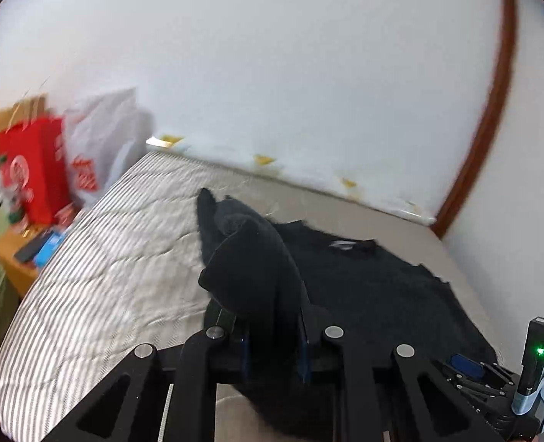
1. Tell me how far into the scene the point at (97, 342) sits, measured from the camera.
6.4 inches
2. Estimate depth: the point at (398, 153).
24.1 inches
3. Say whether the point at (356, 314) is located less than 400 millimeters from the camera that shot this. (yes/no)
yes
